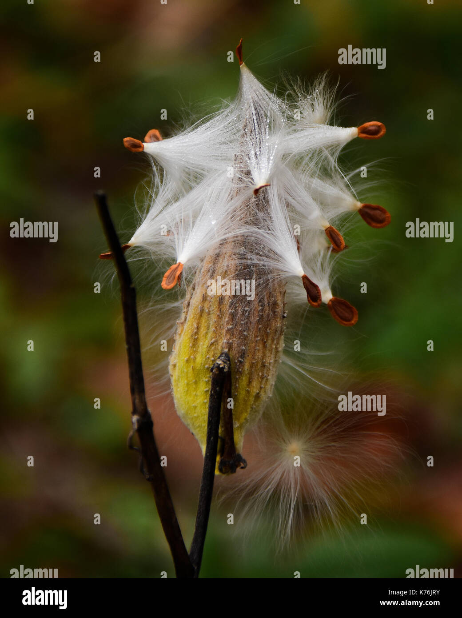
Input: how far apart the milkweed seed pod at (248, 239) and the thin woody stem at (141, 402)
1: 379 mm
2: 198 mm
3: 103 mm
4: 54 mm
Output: 4
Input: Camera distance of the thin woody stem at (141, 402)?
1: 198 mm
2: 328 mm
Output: 1
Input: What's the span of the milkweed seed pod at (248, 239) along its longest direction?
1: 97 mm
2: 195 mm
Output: 1
